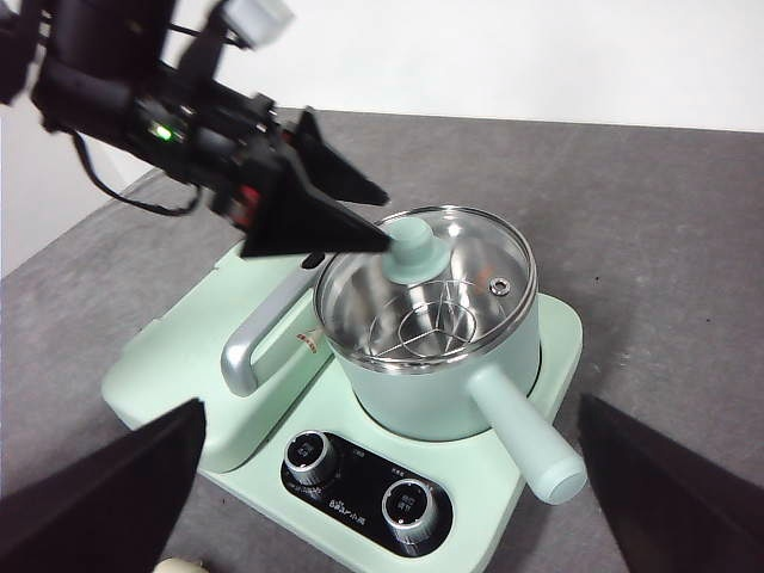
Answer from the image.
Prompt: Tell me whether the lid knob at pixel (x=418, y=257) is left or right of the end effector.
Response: right

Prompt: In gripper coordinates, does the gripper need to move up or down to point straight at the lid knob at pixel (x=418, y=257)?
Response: down

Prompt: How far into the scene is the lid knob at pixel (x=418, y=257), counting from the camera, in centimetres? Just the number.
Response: 35.7

